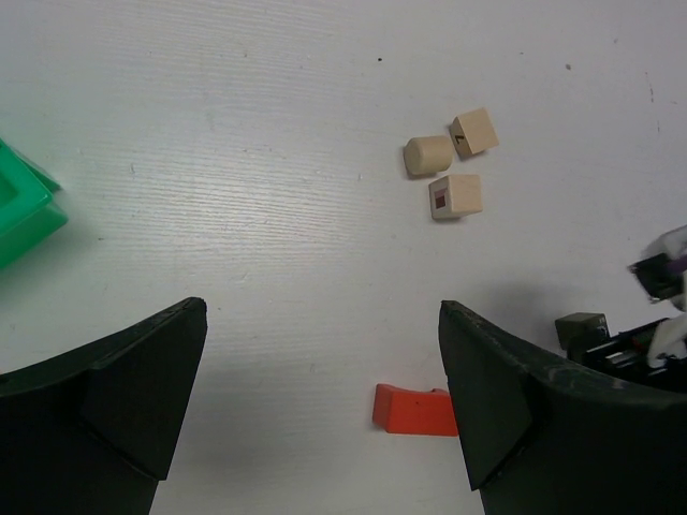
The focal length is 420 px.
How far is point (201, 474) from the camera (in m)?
0.290
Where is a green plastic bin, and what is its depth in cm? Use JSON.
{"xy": [29, 214], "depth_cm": 20.4}
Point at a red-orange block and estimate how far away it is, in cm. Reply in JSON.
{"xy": [404, 412], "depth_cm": 30.5}
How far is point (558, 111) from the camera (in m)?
0.401
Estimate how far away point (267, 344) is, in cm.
30.8
